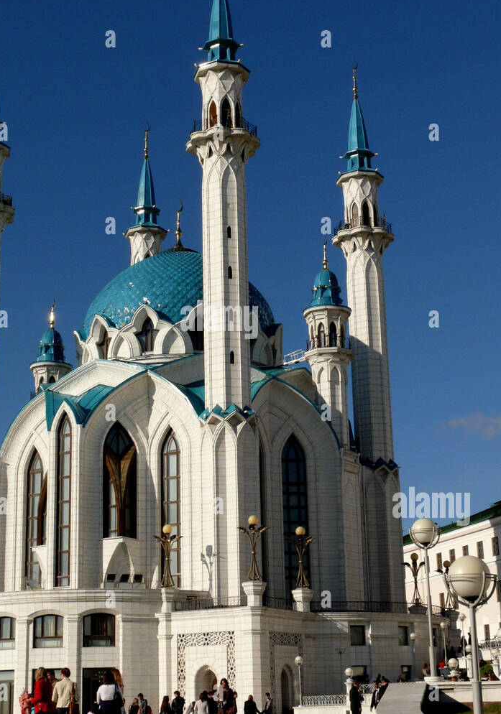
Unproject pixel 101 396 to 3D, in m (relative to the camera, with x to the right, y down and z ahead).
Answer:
(-5.76, 1.54, 42.14)

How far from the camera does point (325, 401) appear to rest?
46.1 m

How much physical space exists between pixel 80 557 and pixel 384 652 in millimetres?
11668

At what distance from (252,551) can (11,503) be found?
460 inches

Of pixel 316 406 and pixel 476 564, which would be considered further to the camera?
pixel 316 406

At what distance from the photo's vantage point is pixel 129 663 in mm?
35686

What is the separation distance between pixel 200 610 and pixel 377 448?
13.8m

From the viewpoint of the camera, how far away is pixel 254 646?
3449cm

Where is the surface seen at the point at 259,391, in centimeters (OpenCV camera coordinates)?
(36, 135, 4250)

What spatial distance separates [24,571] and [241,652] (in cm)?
1156

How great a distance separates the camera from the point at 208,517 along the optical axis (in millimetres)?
38649

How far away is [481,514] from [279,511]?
2091 centimetres

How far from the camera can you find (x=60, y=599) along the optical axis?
1411 inches

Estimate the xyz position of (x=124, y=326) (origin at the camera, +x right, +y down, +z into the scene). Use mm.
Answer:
(-5605, -1361, 48544)

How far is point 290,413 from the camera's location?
44.0 m

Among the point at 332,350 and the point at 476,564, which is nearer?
the point at 476,564

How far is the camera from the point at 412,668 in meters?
41.7

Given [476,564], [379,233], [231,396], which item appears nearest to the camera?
[476,564]

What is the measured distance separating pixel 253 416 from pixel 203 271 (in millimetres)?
6270

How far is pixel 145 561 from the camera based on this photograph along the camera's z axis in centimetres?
4102

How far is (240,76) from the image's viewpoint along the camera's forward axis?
43626mm

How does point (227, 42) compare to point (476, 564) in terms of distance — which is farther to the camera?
point (227, 42)

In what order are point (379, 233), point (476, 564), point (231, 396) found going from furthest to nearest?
1. point (379, 233)
2. point (231, 396)
3. point (476, 564)
